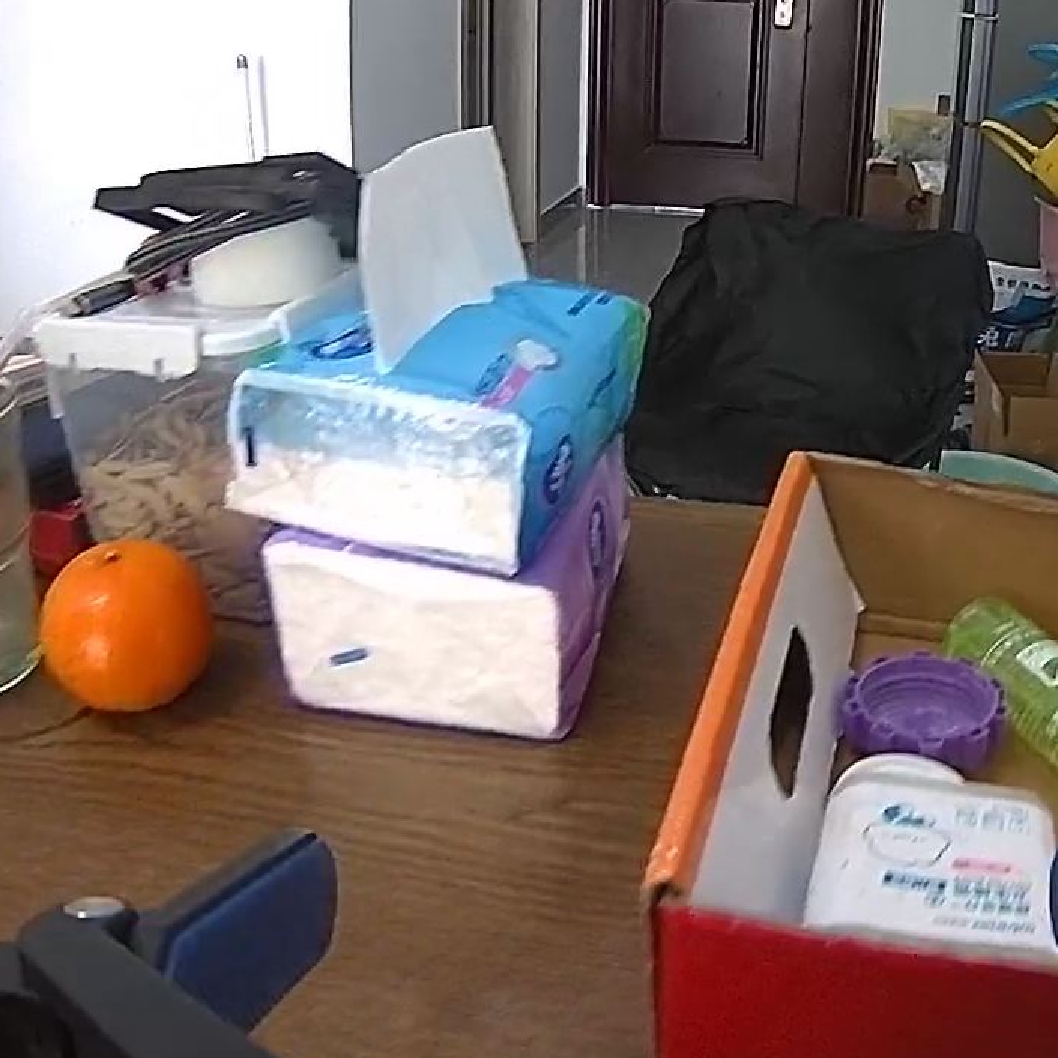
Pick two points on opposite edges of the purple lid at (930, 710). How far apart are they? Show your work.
Actual span ≈ 5.4 cm
Edge pixels: (839, 698), (1004, 720)
Apparent span = √((1004 - 839)² + (720 - 698)²) = 166 px
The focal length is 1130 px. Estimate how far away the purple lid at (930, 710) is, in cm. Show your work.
Distance from the camera = focal length · actual span / apparent span = 1130 · 5.4 / 166 = 36.8 cm
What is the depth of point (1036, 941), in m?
0.236
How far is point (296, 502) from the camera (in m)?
0.339
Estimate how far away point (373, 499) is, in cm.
33.3
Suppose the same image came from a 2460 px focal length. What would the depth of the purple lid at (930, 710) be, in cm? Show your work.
Distance from the camera = focal length · actual span / apparent span = 2460 · 5.4 / 166 = 80.0 cm
